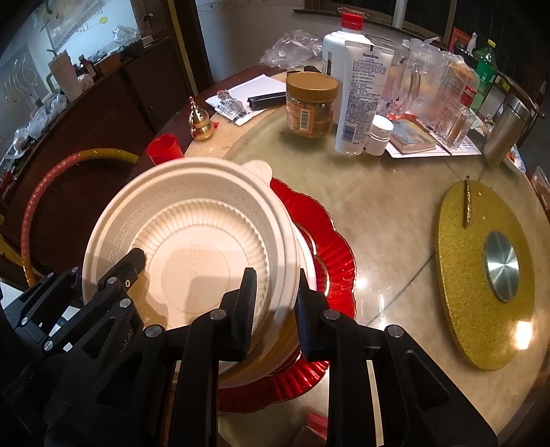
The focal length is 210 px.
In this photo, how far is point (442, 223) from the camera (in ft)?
0.729

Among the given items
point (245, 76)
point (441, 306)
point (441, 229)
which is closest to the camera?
point (441, 306)

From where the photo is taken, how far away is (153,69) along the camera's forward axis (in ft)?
2.614

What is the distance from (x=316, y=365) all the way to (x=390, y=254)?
0.171 meters

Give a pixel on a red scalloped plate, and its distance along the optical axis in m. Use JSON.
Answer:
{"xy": [323, 248], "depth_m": 0.165}

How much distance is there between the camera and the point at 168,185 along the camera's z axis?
145mm

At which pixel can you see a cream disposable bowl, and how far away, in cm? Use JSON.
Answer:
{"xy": [193, 241], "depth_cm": 16.3}

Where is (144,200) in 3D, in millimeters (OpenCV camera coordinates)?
(-98, -18, 142)

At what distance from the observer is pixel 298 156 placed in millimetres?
308

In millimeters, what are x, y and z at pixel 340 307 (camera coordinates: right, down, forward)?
(50, 61, 141)

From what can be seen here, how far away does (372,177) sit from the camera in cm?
28.5

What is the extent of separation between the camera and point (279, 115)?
0.360 metres

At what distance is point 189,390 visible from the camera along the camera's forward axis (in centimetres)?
4.2

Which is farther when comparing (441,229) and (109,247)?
(441,229)

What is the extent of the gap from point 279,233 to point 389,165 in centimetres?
27.8

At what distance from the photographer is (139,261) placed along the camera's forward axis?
0.446 ft

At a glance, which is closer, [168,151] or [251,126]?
[168,151]

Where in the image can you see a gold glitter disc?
[488,254]

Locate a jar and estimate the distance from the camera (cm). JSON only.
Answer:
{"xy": [311, 103], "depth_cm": 23.5}

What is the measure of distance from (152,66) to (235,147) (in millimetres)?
1043

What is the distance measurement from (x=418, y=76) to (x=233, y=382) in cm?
40.0
